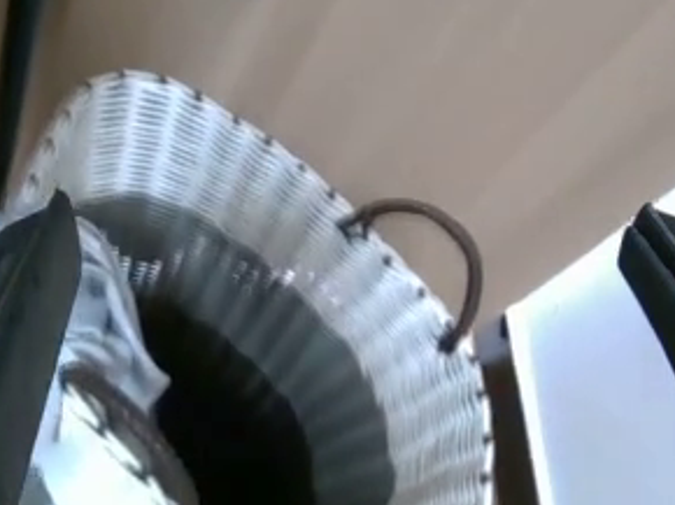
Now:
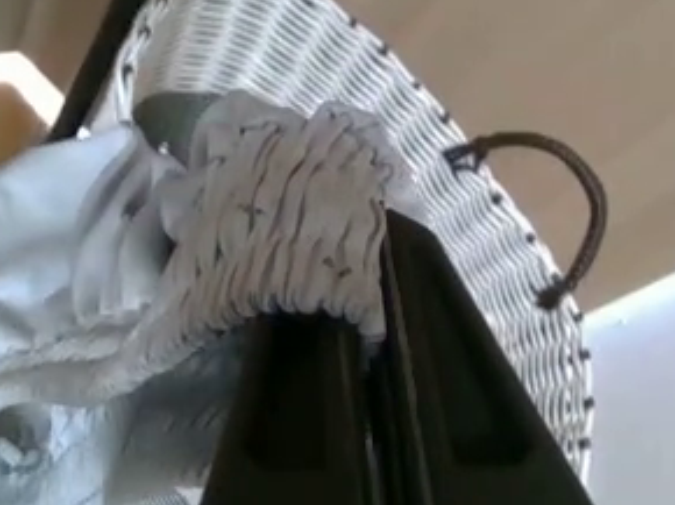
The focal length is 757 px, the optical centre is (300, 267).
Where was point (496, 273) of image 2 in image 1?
[403, 324]
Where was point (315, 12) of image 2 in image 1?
[203, 114]
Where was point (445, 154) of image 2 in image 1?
[338, 224]
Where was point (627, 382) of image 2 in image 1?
[570, 366]
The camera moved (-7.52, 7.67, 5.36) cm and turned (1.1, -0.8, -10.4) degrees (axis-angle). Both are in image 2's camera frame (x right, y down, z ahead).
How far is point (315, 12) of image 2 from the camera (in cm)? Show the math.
Match in image 1: (203, 114)
Lens distortion: small
With the camera's turn undone = (203, 114) rotated by (-1.1, 0.8, 10.4) degrees = (242, 115)
Disparity in y = 115 - 12 = 103 px
Pixels from centre = 115 - 267 = -152 px
Depth = (focal length * move down - pixels from centre * move ahead) / disparity = (757 * 7.67 - (-152) * 5.36) / 103 = (5806.19 - (-814.72)) / 103 = 6620.91 / 103 = 64.3 cm
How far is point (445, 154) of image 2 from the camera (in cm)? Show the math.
Match in image 1: (338, 224)
Lens distortion: small
With the camera's turn undone = (338, 224) rotated by (-1.1, 0.8, 10.4) degrees = (354, 247)
Disparity in y = 247 - 154 = 93 px
Pixels from centre = 247 - 267 = -20 px
Depth = (focal length * move down - pixels from centre * move ahead) / disparity = (757 * 7.67 - (-20) * 5.36) / 93 = (5806.19 - (-107.2)) / 93 = 5913.39 / 93 = 63.6 cm
